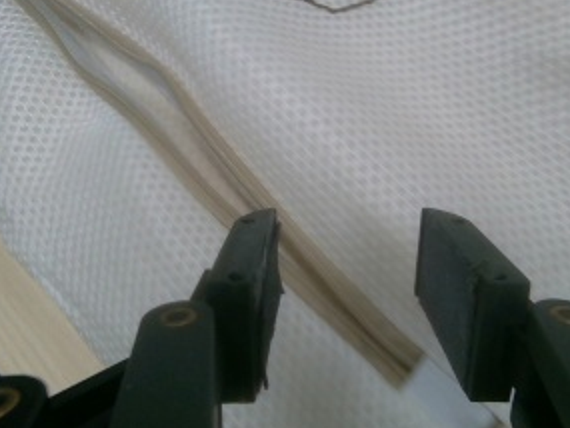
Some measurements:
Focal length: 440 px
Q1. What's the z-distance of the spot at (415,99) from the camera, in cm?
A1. About 15.3 centimetres.

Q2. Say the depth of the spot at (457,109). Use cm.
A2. About 14.9 centimetres.

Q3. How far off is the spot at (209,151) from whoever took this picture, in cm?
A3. About 16.3 centimetres.

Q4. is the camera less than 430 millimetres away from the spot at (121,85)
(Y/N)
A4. Y.

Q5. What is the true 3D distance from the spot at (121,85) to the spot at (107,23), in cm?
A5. About 2.6 centimetres.

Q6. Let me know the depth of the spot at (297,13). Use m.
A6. About 0.167 metres.

